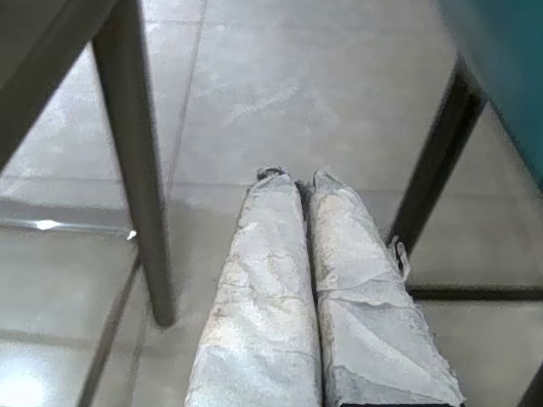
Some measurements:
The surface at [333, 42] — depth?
It's roughly 1.576 m from the lens.

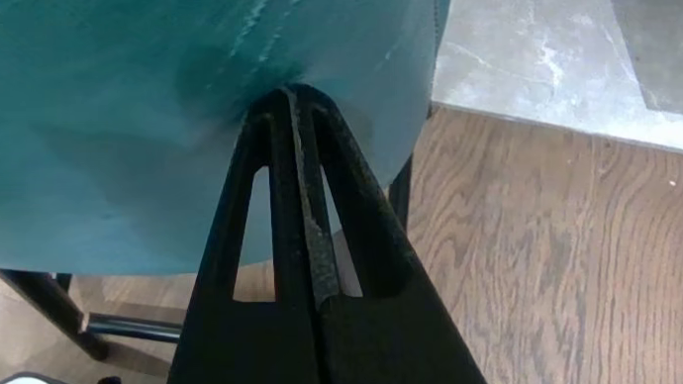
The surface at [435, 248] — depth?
It's roughly 0.836 m from the lens.

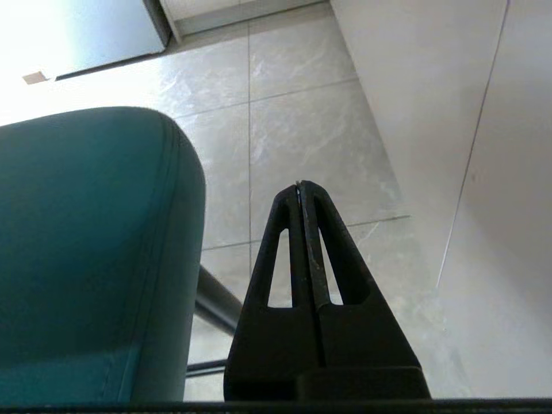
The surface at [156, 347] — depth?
It's roughly 0.156 m from the lens.

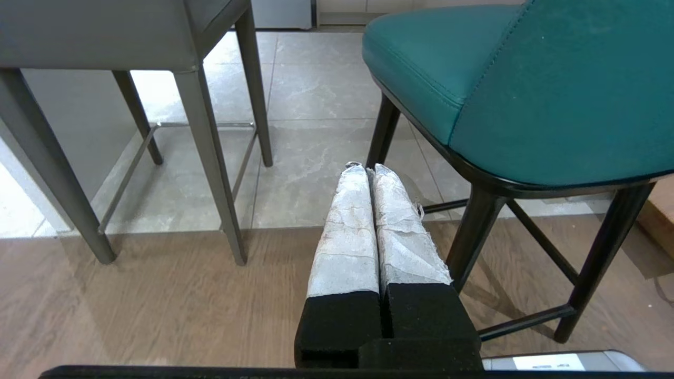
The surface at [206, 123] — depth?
It's roughly 0.614 m from the lens.

